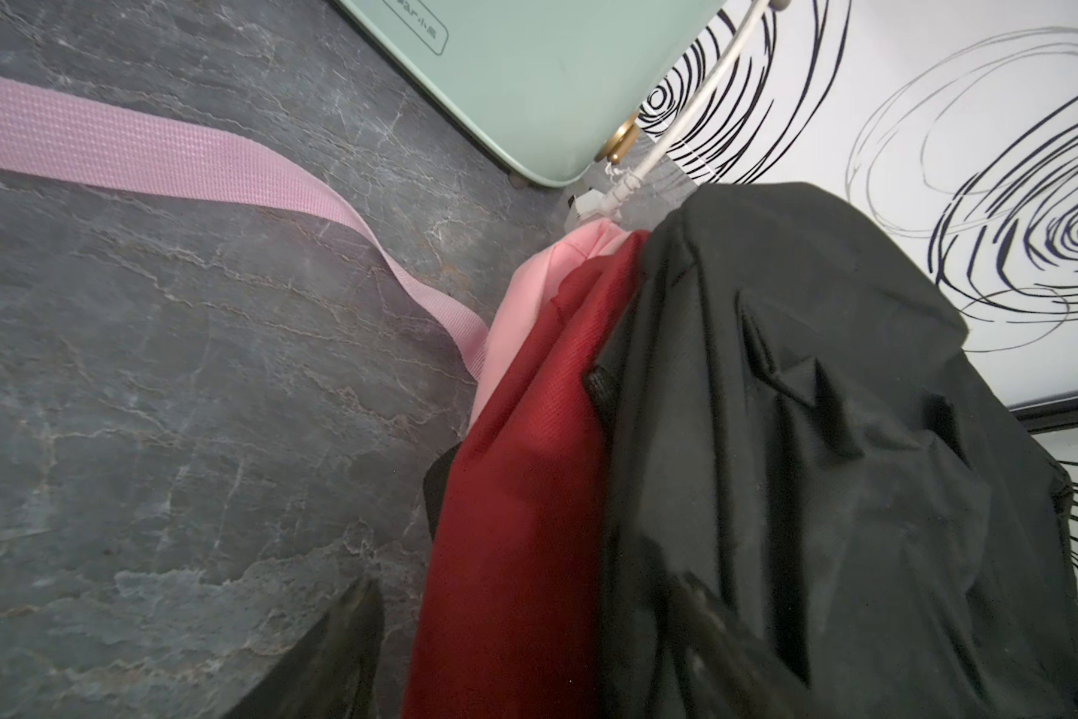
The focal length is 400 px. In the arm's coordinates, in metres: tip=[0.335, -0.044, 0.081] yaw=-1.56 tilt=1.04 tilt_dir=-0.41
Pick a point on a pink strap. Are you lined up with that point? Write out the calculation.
Pink strap: at (116, 156)
Spot straight below the gripper: (410, 580)
Error right in the picture ~ -0.125 m
Error up in the picture ~ 0.132 m
Picture right, in the arm's axes = (cos(yaw), sin(yaw)) = (cos(-1.56), sin(-1.56)) = (0.011, -1.000)
Picture up, in the arm's axes = (-sin(yaw), cos(yaw)) = (1.000, 0.011)
Move = error right * picture right + error up * picture up = -0.125 * (0.011, -1.000) + 0.132 * (1.000, 0.011) = (0.131, 0.126) m
Target = tip + move = (0.335, -0.044) + (0.131, 0.126) = (0.466, 0.082) m
Distance to move = sqrt(0.131**2 + 0.126**2) = 0.182 m
Lined up (within 0.02 m)? 0.182 >= 0.02, so no
